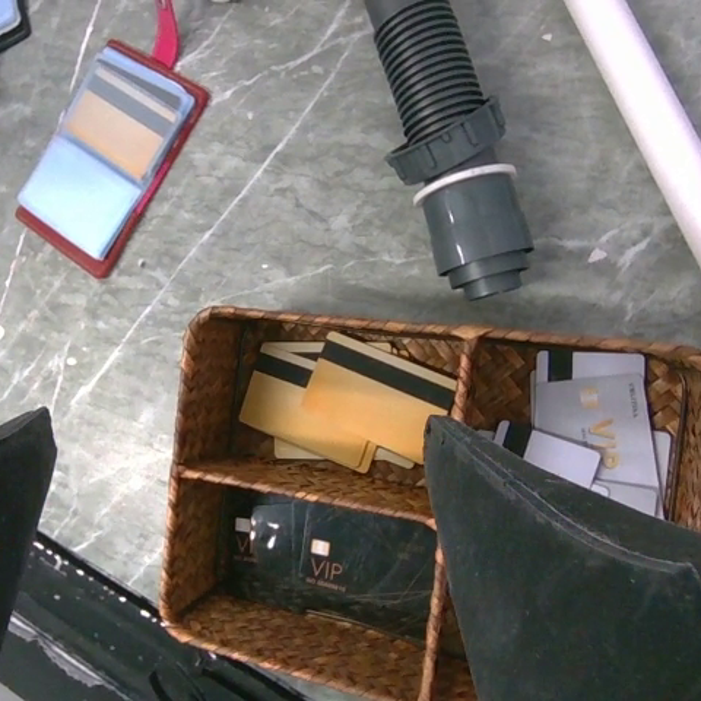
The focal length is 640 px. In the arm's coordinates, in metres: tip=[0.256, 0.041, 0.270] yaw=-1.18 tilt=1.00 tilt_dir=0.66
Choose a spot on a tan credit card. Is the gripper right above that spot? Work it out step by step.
Tan credit card: pixel (370, 393)
Spot straight below the gripper: (417, 407)
Offset right in the image ~ -0.027 m
Offset up in the image ~ 0.009 m
Image right, in the arm's axes = (cos(yaw), sin(yaw)) = (cos(-1.18), sin(-1.18)) = (0.381, -0.925)
Image up, in the arm's axes = (-sin(yaw), cos(yaw)) = (0.925, 0.381)
Move = offset right * image right + offset up * image up = -0.027 * (0.381, -0.925) + 0.009 * (0.925, 0.381) = (-0.002, 0.028) m
New position = tip + move = (0.256, 0.041) + (-0.002, 0.028) = (0.254, 0.069) m
Distance to move = sqrt((-0.002)**2 + 0.028**2) = 0.028 m
Lined up (within 0.02 m)? 0.028 >= 0.02, so no
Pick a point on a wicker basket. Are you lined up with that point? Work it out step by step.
Wicker basket: pixel (336, 653)
Spot straight below the gripper: (417, 407)
Offset right in the image ~ -0.040 m
Offset up in the image ~ -0.138 m
Image right, in the arm's axes = (cos(yaw), sin(yaw)) = (cos(-1.18), sin(-1.18)) = (0.381, -0.925)
Image up, in the arm's axes = (-sin(yaw), cos(yaw)) = (0.925, 0.381)
Move = offset right * image right + offset up * image up = -0.040 * (0.381, -0.925) + (-0.138) * (0.925, 0.381) = (-0.143, -0.016) m
New position = tip + move = (0.256, 0.041) + (-0.143, -0.016) = (0.113, 0.025) m
Distance to move = sqrt((-0.143)**2 + (-0.016)**2) = 0.144 m
Lined up (within 0.02 m)? 0.144 >= 0.02, so no
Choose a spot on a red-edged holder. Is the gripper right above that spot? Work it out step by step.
Red-edged holder: pixel (95, 266)
Spot straight below the gripper: (417, 407)
Offset right in the image ~ -0.234 m
Offset up in the image ~ 0.105 m
Image right, in the arm's axes = (cos(yaw), sin(yaw)) = (cos(-1.18), sin(-1.18)) = (0.381, -0.925)
Image up, in the arm's axes = (-sin(yaw), cos(yaw)) = (0.925, 0.381)
Move = offset right * image right + offset up * image up = -0.234 * (0.381, -0.925) + 0.105 * (0.925, 0.381) = (0.008, 0.256) m
New position = tip + move = (0.256, 0.041) + (0.008, 0.256) = (0.264, 0.297) m
Distance to move = sqrt(0.008**2 + 0.256**2) = 0.256 m
Lined up (within 0.02 m)? 0.256 >= 0.02, so no
